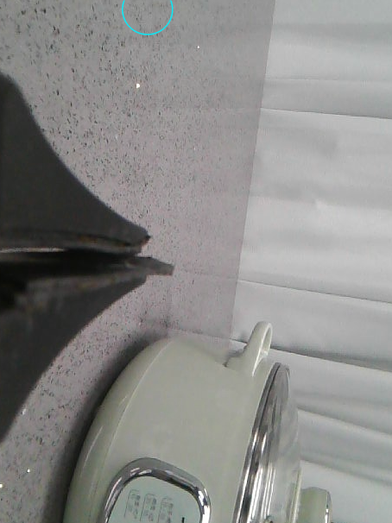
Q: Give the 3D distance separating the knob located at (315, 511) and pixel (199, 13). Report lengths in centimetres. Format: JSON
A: {"estimate_cm": 48.7}
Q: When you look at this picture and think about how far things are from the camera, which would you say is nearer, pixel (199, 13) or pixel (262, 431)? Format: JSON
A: {"estimate": "pixel (262, 431)"}
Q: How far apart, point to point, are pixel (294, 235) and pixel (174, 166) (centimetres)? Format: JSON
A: {"estimate_cm": 38.3}
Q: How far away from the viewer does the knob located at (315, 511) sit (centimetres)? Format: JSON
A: {"estimate_cm": 34.7}
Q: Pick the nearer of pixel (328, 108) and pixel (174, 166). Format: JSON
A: {"estimate": "pixel (174, 166)"}
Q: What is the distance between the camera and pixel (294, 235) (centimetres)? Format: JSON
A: {"estimate_cm": 76.0}
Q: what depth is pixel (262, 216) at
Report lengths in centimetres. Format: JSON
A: {"estimate_cm": 78.3}
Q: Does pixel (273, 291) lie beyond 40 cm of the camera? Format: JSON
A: {"estimate": true}
